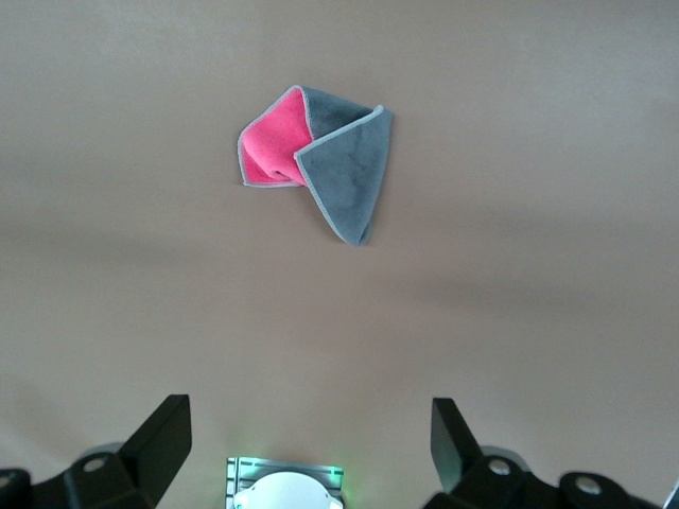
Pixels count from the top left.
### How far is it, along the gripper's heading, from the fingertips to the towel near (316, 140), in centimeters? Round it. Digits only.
33

